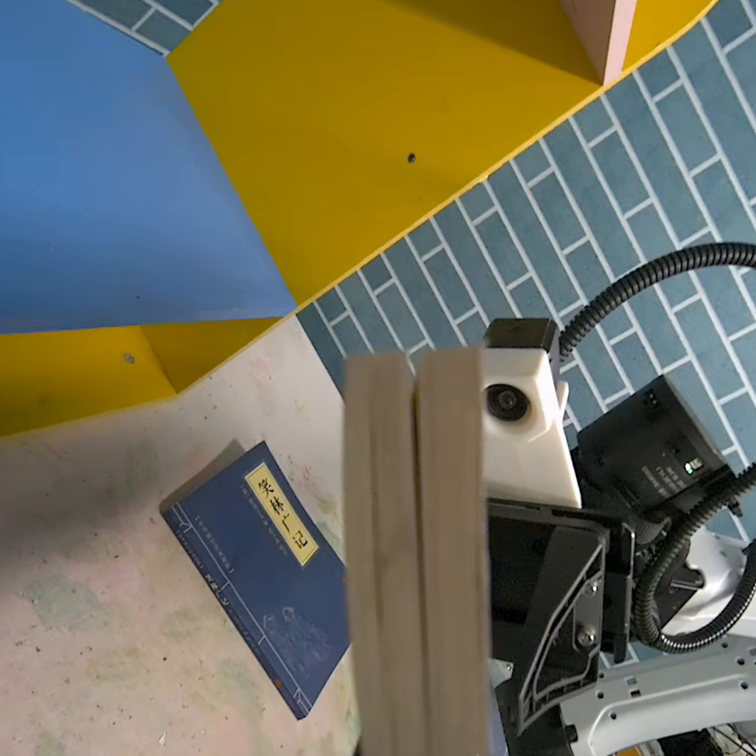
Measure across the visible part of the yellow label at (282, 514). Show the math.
True span ≈ 9.1 cm
Edges: (254, 470), (310, 558)
Span in pixels = sqrt((310 - 254)^2 + (558 - 470)^2) = 104 px
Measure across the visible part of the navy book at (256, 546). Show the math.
True span ≈ 18.5 cm
Edges: (211, 476), (334, 667)
Span in pixels = sqrt((334 - 211)^2 + (667 - 476)^2) = 227 px
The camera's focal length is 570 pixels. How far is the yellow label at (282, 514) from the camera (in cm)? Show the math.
Depth = focal length * true span / span in pixels = 570 * 9.1 / 104 = 49.9 cm
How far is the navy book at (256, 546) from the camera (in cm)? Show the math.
Depth = focal length * true span / span in pixels = 570 * 18.5 / 227 = 46.5 cm
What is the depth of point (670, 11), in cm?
33.6
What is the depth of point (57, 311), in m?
0.235
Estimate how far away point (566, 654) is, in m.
0.214
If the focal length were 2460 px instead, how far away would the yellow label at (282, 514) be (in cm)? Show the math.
Depth = focal length * true span / span in pixels = 2460 * 9.1 / 104 = 215.2 cm
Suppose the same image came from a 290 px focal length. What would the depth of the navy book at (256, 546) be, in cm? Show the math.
Depth = focal length * true span / span in pixels = 290 * 18.5 / 227 = 23.6 cm
